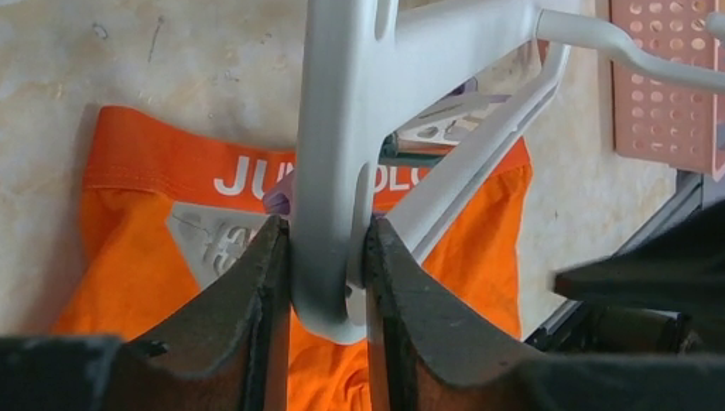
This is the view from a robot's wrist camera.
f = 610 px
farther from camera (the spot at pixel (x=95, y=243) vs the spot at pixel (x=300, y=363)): The spot at pixel (x=300, y=363)
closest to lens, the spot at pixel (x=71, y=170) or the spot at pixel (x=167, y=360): The spot at pixel (x=167, y=360)
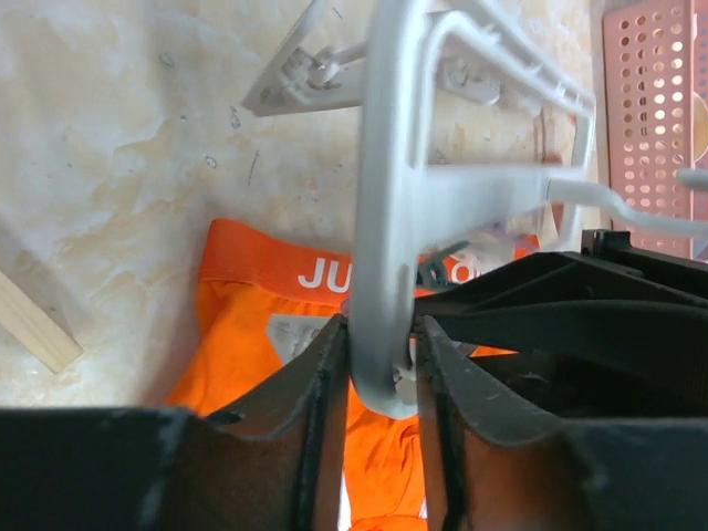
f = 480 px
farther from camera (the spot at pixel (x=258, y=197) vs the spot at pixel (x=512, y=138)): The spot at pixel (x=512, y=138)
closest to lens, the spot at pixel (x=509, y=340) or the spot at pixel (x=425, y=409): The spot at pixel (x=425, y=409)
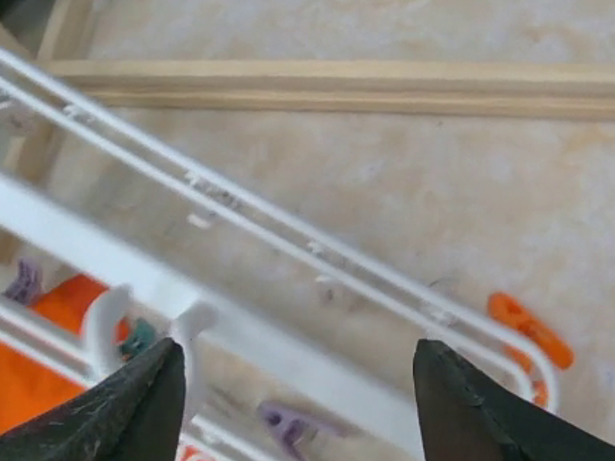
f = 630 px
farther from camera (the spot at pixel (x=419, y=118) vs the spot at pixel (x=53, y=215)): The spot at pixel (x=419, y=118)
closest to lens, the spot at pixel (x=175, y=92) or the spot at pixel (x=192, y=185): The spot at pixel (x=192, y=185)
